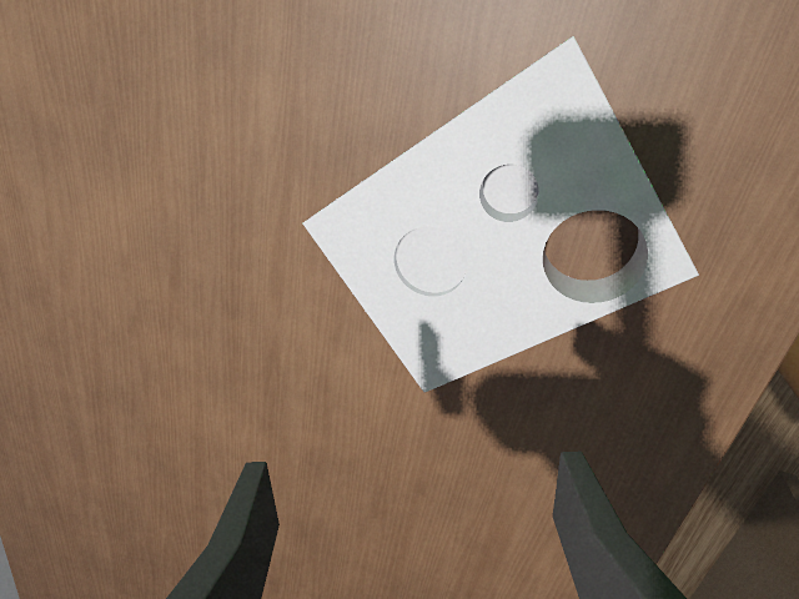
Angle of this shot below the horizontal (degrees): 60
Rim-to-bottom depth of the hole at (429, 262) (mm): 6
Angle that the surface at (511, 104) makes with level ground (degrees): 0
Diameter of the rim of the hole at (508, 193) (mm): 31
